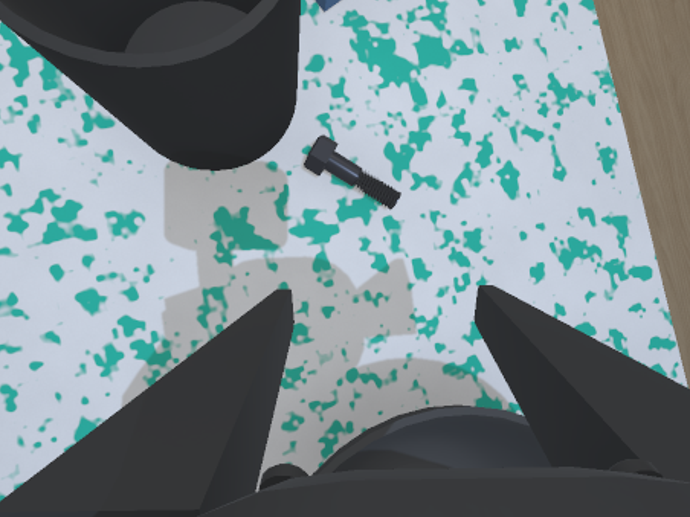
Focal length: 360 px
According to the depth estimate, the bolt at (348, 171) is 0.165 m from the camera.
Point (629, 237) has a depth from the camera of 0.200 m.
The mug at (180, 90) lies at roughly 0.093 m from the camera.
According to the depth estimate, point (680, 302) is 0.962 m from the camera.
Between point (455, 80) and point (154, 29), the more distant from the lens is point (455, 80).
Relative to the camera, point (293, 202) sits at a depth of 0.173 m.
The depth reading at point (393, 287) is 0.180 m.
